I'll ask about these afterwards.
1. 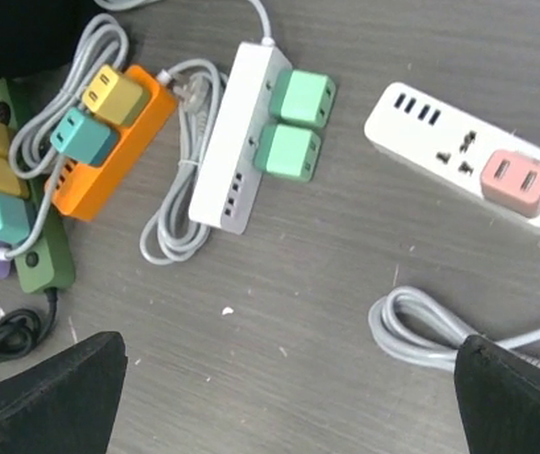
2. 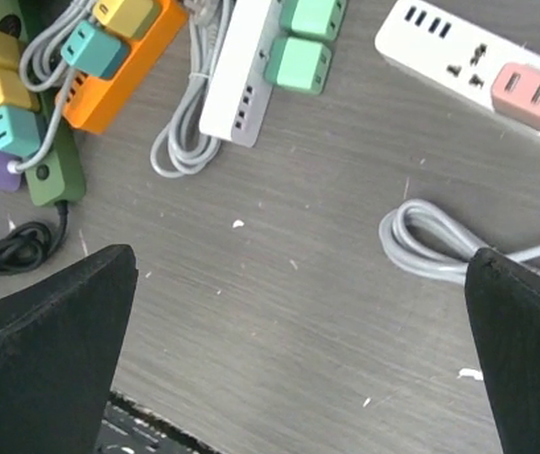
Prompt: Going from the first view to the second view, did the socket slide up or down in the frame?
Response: up

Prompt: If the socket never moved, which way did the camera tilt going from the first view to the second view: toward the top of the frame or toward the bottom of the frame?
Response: toward the bottom of the frame

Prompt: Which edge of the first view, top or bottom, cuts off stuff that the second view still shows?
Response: bottom

